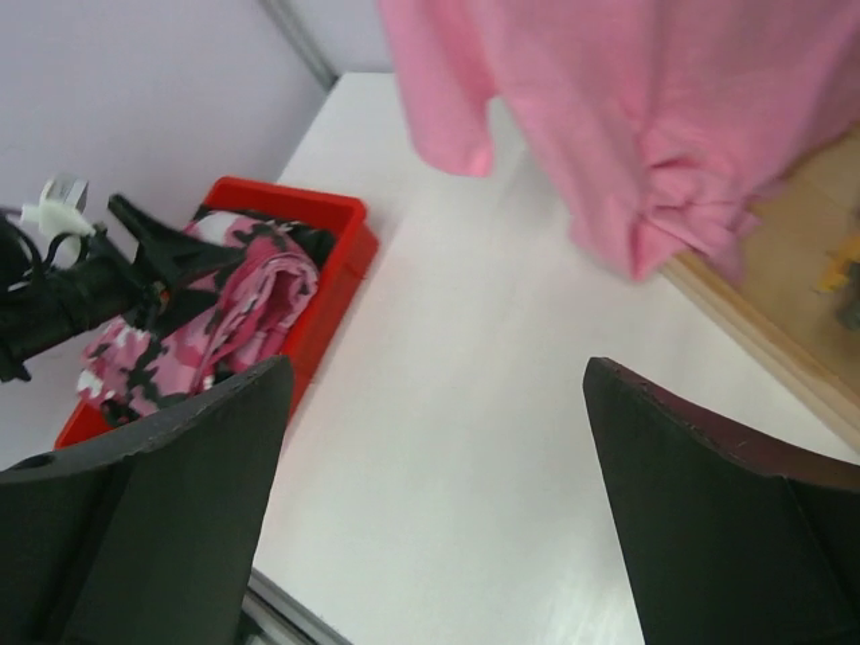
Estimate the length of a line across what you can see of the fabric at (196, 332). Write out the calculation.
Real span ≈ 28.5 cm
Edges: (132, 410), (288, 223)
Apparent span = √((288 - 132)² + (410 - 223)²) = 244 px
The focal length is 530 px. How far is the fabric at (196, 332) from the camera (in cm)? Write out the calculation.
Distance = focal length · real span / apparent span = 530 · 28.5 / 244 = 61.9 cm
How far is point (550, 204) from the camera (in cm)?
64.3
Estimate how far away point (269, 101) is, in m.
0.830
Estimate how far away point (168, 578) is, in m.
0.084
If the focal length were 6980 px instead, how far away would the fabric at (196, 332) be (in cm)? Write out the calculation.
Distance = focal length · real span / apparent span = 6980 · 28.5 / 244 = 815.3 cm
